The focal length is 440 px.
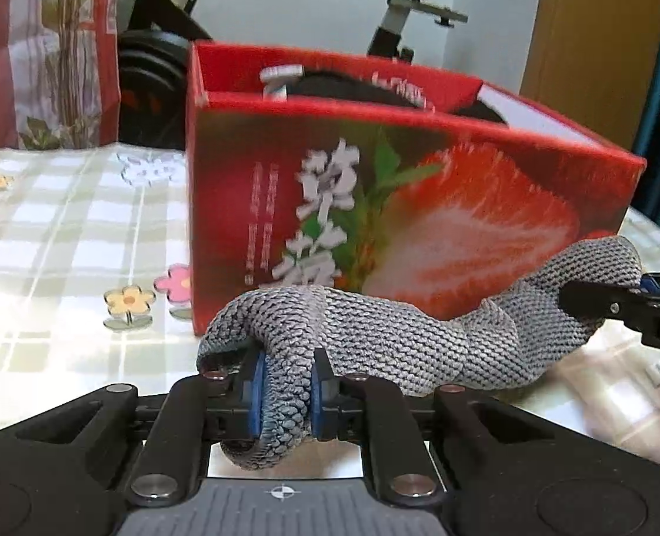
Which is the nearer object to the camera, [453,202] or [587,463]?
[587,463]

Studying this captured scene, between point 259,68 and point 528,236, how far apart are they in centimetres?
26.8

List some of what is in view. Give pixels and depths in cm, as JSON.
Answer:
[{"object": "red strawberry box", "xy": [410, 207], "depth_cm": 21.7}, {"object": "green checked cloth", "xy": [16, 255], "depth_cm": 25.4}, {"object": "grey knitted sock", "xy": [386, 337], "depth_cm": 16.8}, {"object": "exercise bike", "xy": [156, 1], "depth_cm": 86.1}]

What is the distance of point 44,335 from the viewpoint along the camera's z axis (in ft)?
0.675

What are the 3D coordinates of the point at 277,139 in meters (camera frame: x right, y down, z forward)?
(-0.022, -0.054, 0.179)

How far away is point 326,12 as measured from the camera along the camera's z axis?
1161 mm

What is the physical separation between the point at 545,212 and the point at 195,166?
20.4cm

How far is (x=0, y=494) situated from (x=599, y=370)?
1.056ft

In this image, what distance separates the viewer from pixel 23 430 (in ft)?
0.211

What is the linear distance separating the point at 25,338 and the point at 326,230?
17.7 centimetres

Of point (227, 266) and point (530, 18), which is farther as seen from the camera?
point (530, 18)

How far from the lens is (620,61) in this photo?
687mm

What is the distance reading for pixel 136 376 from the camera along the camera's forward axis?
0.201 m

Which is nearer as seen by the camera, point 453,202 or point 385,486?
point 385,486

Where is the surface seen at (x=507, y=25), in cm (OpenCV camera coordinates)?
(45.0, -58.1, 89.4)

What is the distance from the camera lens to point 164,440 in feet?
0.229

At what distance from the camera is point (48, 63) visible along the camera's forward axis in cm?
57.3

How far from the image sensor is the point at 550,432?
0.074 metres
